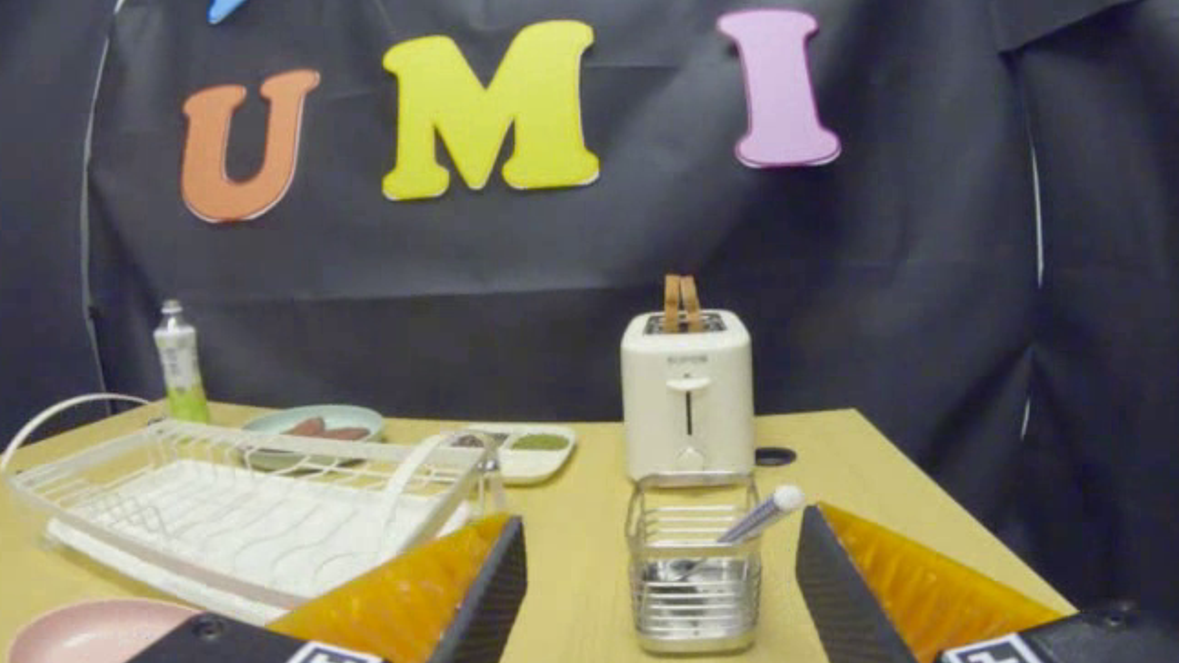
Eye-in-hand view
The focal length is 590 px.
The white toaster has a width of 4.6 in.
The 3D distance between the dish rack located at 243,517 and the white toaster located at 688,413 comes to 16.5 in.
